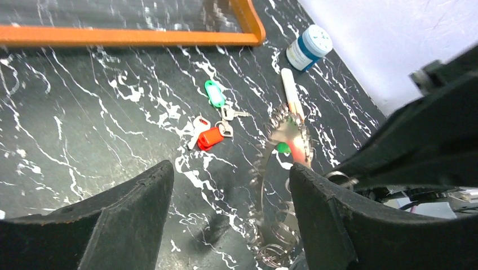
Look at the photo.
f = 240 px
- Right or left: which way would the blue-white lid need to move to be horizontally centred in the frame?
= left
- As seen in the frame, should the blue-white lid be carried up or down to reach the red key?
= down
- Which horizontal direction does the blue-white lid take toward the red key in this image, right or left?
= left
